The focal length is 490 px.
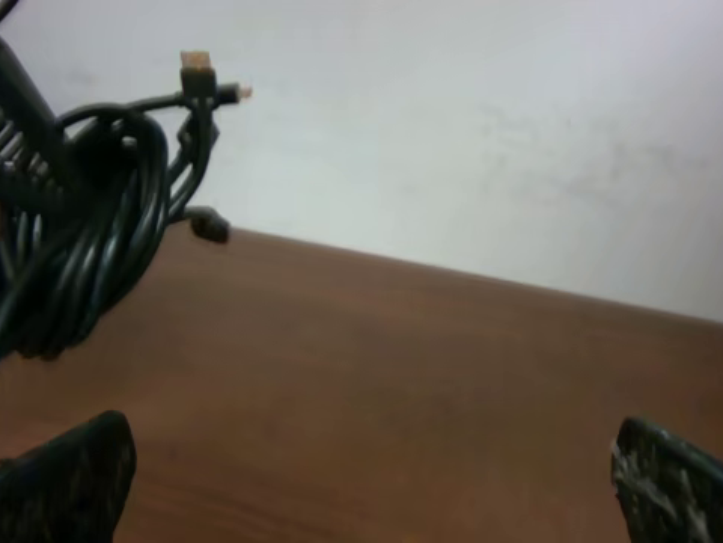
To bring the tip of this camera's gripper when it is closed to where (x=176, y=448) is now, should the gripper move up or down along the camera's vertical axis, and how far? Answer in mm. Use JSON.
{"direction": "down", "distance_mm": 88}

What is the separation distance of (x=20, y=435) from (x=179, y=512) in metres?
0.133

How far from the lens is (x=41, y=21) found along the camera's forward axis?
629 millimetres

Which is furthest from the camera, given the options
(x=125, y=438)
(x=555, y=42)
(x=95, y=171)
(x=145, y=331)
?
(x=555, y=42)

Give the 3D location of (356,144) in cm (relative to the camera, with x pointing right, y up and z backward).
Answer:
(-0.6, 15.7, -60.3)

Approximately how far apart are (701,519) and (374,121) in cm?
56.2

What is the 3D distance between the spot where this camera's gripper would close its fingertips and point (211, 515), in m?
0.250

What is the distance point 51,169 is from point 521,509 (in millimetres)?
335

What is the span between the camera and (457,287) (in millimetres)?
607

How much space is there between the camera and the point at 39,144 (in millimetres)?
206

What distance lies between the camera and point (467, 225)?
0.613 meters

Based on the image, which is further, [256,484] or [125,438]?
[256,484]

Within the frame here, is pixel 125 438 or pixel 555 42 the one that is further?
pixel 555 42

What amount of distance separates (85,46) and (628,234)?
719 millimetres

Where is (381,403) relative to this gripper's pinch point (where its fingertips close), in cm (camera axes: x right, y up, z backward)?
(1.5, -7.4, -30.9)

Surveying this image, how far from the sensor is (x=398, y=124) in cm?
58.2

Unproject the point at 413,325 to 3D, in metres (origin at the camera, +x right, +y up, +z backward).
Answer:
(0.056, -0.057, -0.519)

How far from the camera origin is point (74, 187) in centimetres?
21.9

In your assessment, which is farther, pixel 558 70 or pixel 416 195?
pixel 416 195

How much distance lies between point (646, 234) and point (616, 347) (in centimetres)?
14.9

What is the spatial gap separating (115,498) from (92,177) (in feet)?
0.580

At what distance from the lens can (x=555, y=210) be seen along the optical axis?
58.2cm

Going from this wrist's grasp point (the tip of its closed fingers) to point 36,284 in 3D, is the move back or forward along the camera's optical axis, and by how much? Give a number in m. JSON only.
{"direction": "forward", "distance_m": 0.076}

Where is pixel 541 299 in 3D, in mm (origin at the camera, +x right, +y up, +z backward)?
(224, -35, -601)

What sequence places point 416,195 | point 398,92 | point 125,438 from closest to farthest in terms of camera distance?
1. point 125,438
2. point 398,92
3. point 416,195

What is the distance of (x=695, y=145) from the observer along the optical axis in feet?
1.706

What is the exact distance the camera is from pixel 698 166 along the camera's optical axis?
52.8 centimetres
